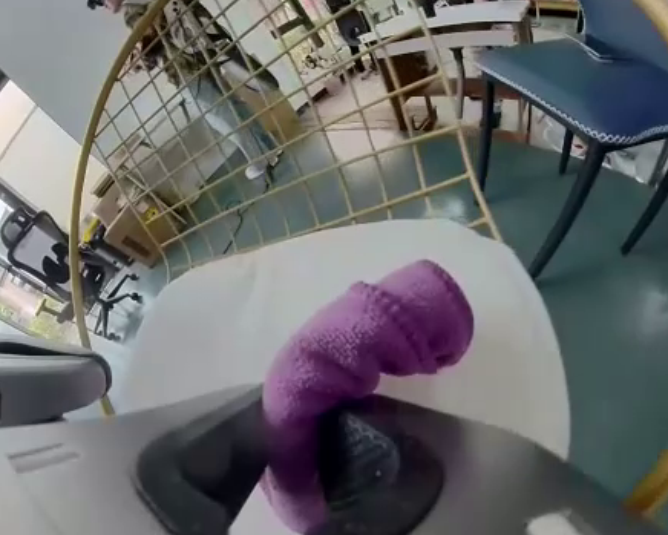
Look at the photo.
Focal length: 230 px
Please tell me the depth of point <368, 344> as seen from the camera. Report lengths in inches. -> 2.8 inches
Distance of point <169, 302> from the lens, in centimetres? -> 24.9 centimetres
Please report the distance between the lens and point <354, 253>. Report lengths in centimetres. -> 19.6 centimetres
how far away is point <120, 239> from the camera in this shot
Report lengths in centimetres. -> 131.7 centimetres
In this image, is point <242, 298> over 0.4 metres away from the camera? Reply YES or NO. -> NO
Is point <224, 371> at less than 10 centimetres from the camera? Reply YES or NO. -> NO
